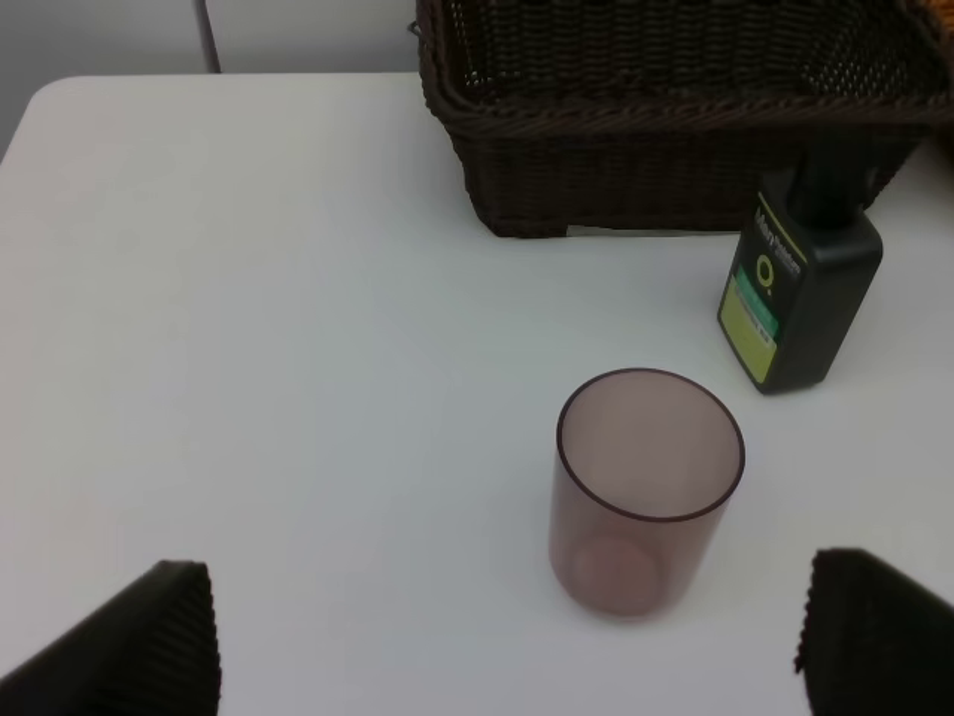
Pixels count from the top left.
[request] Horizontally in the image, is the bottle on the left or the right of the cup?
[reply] right
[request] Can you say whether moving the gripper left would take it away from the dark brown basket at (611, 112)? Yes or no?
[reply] yes
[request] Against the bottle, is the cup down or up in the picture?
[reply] down
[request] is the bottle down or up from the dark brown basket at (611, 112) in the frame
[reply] down
